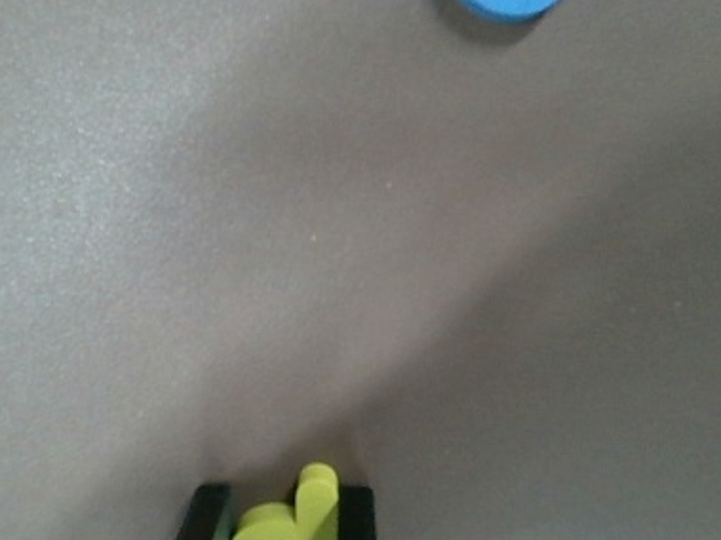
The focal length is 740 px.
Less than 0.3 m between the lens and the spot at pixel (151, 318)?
Yep
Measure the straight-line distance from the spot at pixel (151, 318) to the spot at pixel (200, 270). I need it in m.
Around 0.014 m, point to point.
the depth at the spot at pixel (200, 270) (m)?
I'd estimate 0.147 m.
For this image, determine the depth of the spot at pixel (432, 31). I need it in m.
0.139 m, roughly.
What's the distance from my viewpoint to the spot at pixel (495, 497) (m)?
Its depth is about 0.157 m.
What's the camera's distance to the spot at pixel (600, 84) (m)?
0.142 m.
